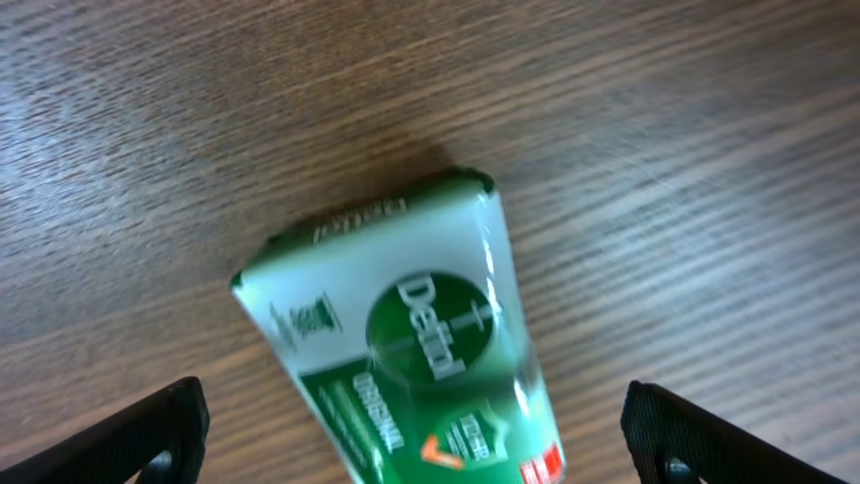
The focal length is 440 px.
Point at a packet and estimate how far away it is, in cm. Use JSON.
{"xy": [378, 293], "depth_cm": 9.0}
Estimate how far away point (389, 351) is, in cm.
9.5
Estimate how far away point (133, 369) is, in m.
0.119
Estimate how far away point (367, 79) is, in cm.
9.8
